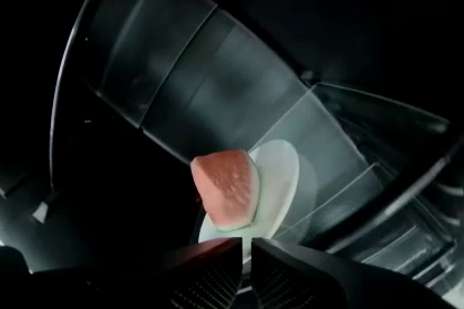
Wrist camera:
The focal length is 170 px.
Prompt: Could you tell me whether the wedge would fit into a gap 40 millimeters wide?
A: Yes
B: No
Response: B: No

